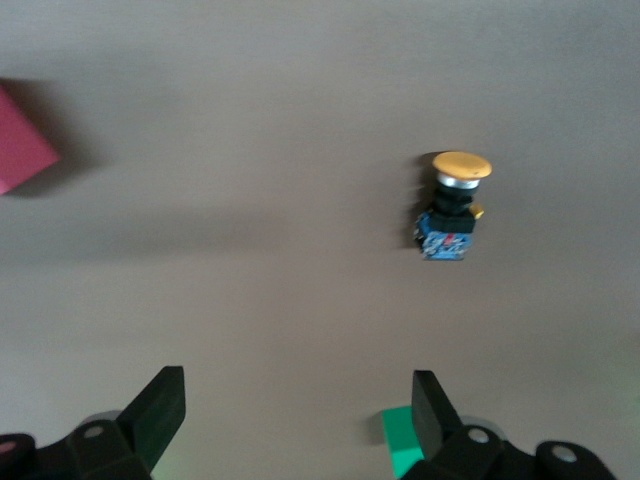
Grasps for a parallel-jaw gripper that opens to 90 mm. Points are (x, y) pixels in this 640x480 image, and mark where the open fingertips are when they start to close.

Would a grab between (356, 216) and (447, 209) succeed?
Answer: No

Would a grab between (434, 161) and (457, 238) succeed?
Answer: No

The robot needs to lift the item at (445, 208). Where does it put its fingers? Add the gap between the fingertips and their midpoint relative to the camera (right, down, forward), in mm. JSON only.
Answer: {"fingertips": [[409, 201], [487, 203]], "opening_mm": 62, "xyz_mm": [97, -32, 298]}

